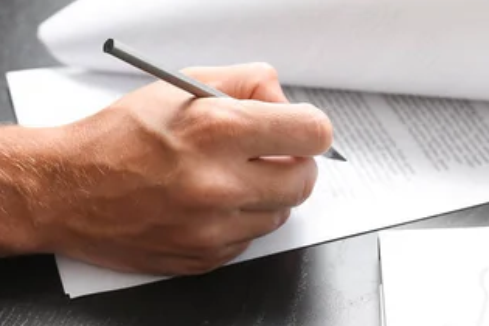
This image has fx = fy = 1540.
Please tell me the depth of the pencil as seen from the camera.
About 0.701 meters.
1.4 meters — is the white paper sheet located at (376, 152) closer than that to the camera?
Yes.
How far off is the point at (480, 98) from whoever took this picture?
About 0.758 meters.
